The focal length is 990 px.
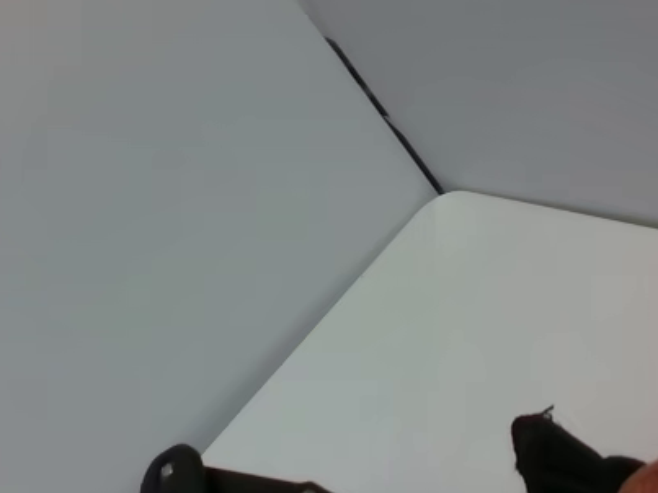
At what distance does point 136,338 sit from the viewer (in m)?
0.637

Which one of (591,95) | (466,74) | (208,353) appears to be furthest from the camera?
(208,353)

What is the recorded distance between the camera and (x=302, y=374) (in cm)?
66.1

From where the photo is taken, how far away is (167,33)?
0.606m

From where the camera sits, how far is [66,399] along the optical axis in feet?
2.034

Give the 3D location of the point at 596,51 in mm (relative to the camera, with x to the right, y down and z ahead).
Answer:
(125, -91, 475)

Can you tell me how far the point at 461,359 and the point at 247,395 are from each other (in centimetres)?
17.6

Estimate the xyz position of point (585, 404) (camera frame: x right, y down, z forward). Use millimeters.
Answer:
(127, 78, 502)

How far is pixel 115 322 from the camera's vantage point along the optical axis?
62.7 cm

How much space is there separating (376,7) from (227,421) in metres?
0.296

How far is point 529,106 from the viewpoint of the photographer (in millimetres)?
556

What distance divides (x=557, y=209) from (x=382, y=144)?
139 millimetres

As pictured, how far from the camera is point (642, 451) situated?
1.519ft

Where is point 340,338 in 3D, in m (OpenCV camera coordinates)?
(0.008, 0.062, 0.666)

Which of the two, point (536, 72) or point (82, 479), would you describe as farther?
point (82, 479)

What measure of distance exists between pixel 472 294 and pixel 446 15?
0.174 m

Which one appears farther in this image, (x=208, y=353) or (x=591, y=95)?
(x=208, y=353)

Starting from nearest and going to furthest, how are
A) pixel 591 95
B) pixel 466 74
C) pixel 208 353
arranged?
pixel 591 95, pixel 466 74, pixel 208 353

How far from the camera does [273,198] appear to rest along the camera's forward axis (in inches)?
26.32

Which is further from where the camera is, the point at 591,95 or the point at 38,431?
the point at 38,431

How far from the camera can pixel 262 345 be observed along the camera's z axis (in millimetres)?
687

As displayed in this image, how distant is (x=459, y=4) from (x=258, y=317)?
0.263 m

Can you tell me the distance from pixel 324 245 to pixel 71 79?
214 mm
